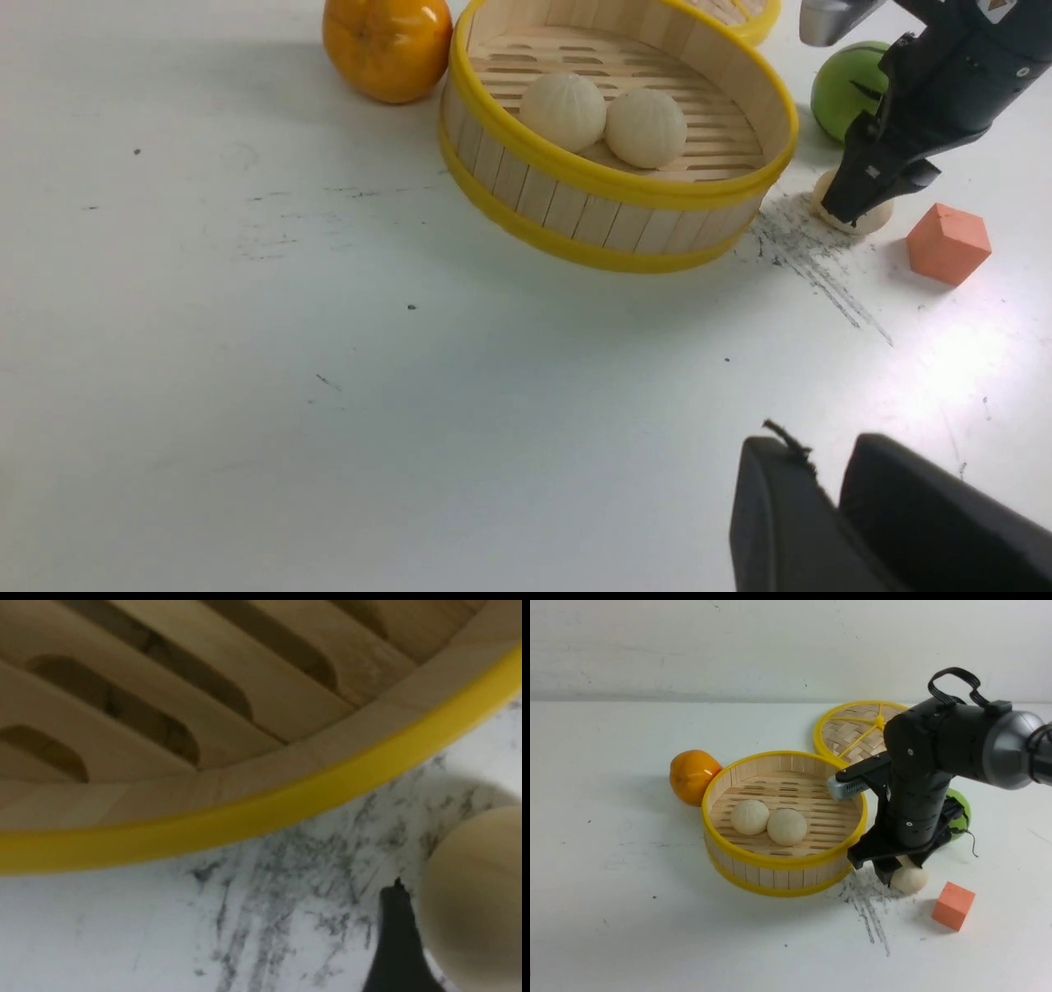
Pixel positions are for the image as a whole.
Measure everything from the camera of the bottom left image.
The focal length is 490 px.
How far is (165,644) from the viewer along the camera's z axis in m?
0.100

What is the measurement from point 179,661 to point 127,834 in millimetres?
42

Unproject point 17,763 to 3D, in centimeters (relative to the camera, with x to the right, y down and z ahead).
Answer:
(-4.8, -0.6, 10.2)

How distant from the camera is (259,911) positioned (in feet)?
0.467

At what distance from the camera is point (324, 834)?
5.41 inches

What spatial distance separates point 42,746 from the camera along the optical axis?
10.3cm

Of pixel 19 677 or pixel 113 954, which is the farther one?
pixel 113 954

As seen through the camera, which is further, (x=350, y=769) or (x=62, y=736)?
(x=62, y=736)

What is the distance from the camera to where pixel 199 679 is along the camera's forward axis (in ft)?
0.331

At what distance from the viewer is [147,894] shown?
14.0 centimetres

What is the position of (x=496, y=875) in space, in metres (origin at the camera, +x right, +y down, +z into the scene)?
(0.055, 0.019, 0.112)

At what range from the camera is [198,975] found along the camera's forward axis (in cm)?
14.7

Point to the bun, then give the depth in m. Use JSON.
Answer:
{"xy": [502, 904], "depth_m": 0.109}

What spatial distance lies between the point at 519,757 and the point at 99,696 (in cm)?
11.0

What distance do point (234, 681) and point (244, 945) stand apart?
8.1 centimetres

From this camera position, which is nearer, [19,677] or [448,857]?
[19,677]

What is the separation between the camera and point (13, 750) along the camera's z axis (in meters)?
0.102
